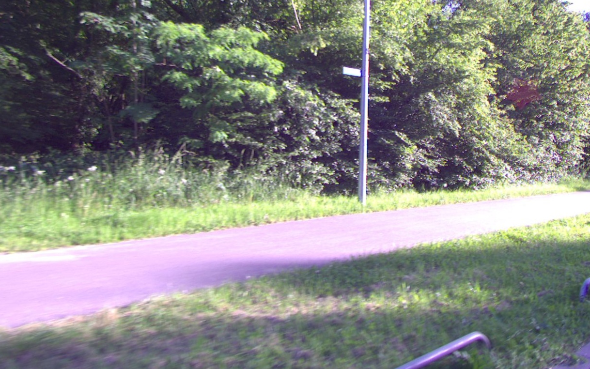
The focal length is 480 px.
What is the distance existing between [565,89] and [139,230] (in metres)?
19.7

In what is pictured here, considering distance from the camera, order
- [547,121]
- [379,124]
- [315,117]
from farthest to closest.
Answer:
[547,121] > [379,124] > [315,117]

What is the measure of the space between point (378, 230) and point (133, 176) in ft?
15.8

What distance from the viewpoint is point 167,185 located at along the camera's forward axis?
377 inches

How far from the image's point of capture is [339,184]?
12.9m

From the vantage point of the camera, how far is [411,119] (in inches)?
545

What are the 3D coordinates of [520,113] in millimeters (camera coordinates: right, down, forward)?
(8995, -2721, 19085)

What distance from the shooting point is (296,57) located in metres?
13.8

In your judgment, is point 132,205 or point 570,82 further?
point 570,82

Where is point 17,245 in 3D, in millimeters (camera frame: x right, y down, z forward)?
(-3834, 803, 6670)

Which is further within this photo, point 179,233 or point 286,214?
point 286,214

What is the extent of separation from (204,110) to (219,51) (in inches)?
77.7

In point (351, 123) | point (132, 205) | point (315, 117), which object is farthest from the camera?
point (351, 123)

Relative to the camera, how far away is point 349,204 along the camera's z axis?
10.8 m

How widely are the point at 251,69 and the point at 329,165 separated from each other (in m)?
3.25

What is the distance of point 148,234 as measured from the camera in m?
7.68

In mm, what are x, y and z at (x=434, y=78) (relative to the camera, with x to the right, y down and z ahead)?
(4256, -3122, 14530)

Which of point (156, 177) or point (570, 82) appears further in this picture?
point (570, 82)

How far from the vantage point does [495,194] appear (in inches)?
581

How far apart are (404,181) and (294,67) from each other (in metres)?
5.25

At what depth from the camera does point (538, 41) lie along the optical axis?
23.8 metres

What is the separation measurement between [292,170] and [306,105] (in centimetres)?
164

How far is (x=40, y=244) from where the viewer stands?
6.76 meters
